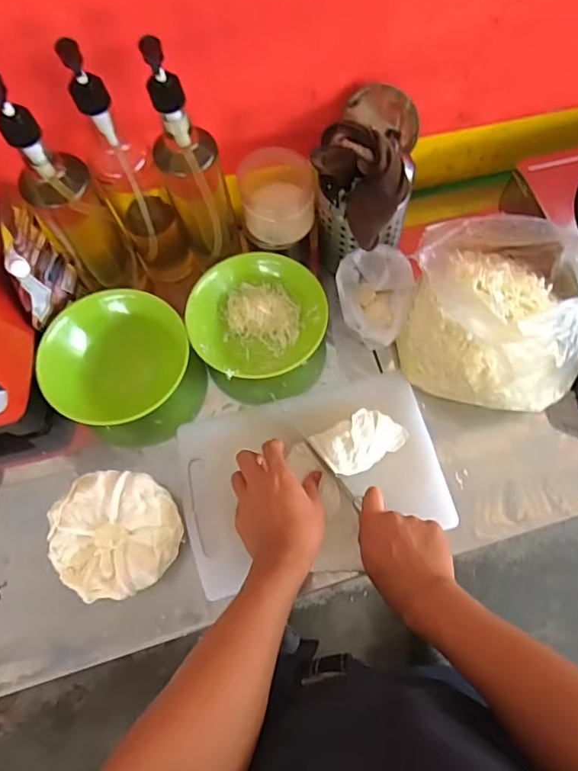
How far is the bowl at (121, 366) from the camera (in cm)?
63.3
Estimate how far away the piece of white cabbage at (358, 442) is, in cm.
62.9
